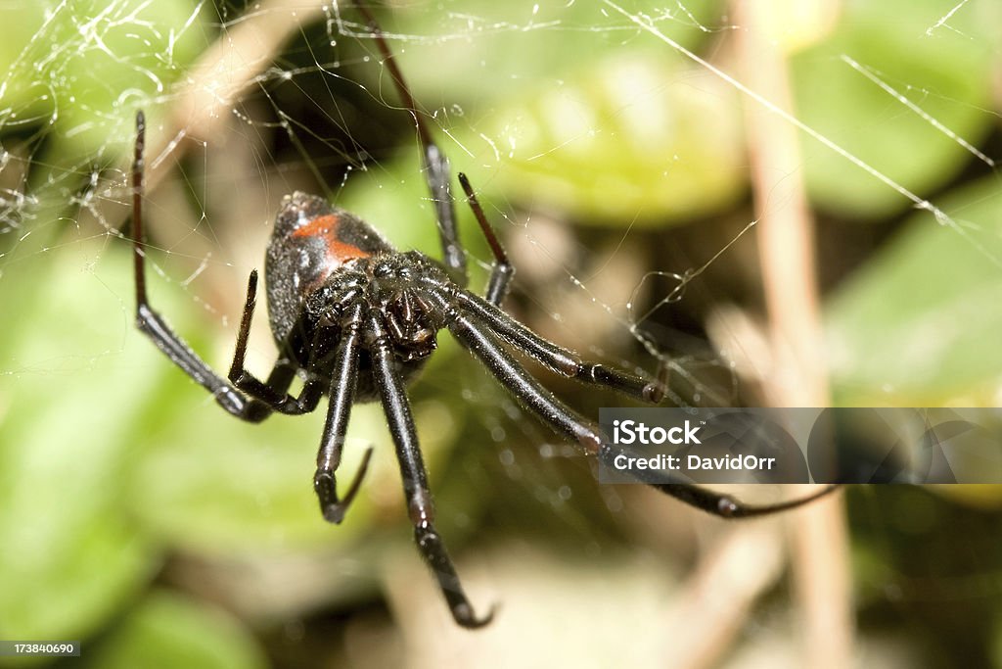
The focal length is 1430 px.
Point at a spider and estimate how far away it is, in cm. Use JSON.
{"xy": [387, 339], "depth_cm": 7.8}
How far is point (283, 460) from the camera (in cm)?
9.4
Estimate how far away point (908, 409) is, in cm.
9.0
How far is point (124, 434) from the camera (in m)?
0.092
